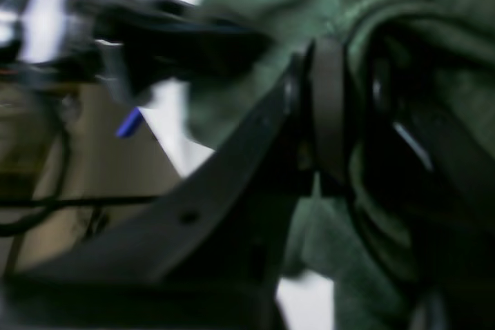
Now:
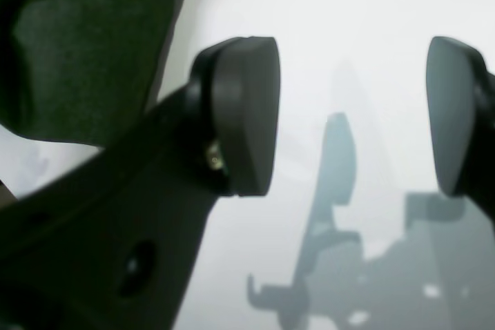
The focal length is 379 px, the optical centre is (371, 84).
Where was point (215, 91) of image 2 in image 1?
moved
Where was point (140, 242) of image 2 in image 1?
on the gripper
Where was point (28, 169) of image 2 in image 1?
hidden
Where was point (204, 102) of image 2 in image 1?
on the gripper
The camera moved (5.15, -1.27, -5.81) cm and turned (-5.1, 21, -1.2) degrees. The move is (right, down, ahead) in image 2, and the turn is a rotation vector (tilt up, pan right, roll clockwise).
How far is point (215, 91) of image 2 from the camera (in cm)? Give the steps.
Same point in image 1: it moved, so can't triangulate
Depth ≈ 8.0 cm
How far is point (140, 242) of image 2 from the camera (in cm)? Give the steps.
Same point in image 1: it moves with the camera, so can't triangulate
Depth ≈ 6.5 cm
